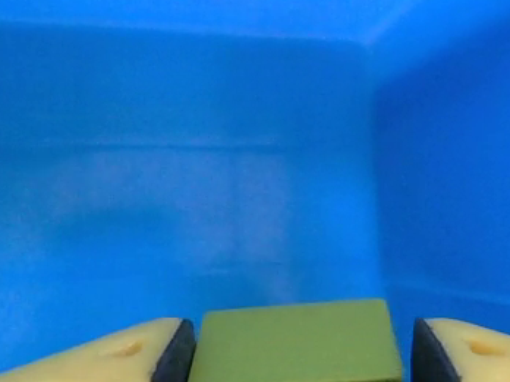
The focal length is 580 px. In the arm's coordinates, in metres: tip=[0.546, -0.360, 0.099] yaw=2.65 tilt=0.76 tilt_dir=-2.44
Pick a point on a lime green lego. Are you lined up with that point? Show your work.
Lime green lego: pixel (296, 372)
Spot straight below the gripper: (304, 349)
Offset right in the image ≈ -0.005 m
Offset up in the image ≈ -0.001 m
Image right, in the arm's axes = (cos(yaw), sin(yaw)) = (cos(2.65), sin(2.65)) = (-0.882, 0.472)
Image up, in the arm's axes = (-sin(yaw), cos(yaw)) = (-0.472, -0.882)
Move = offset right × image right + offset up × image up = -0.005 × (-0.882, 0.472) + (-0.001) × (-0.472, -0.882) = (0.005, -0.001) m
New position = tip + move = (0.546, -0.360) + (0.005, -0.001) = (0.551, -0.361) m
Length of the move = √(0.005² + (-0.001)²) = 0.005 m
Lined up (within 0.02 m)? 0.005 < 0.02, so yes
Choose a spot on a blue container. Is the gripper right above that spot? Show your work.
Blue container: pixel (132, 117)
Spot straight below the gripper: (304, 349)
Offset right in the image ≈ -0.025 m
Offset up in the image ≈ 0.053 m
Image right, in the arm's axes = (cos(yaw), sin(yaw)) = (cos(2.65), sin(2.65)) = (-0.882, 0.472)
Image up, in the arm's axes = (-sin(yaw), cos(yaw)) = (-0.472, -0.882)
Move = offset right × image right + offset up × image up = -0.025 × (-0.882, 0.472) + 0.053 × (-0.472, -0.882) = (-0.003, -0.059) m
New position = tip + move = (0.546, -0.360) + (-0.003, -0.059) = (0.543, -0.419) m
Length of the move = √((-0.003)² + (-0.059)²) = 0.059 m
Lined up (within 0.02 m)? 0.059 ≥ 0.02, so no
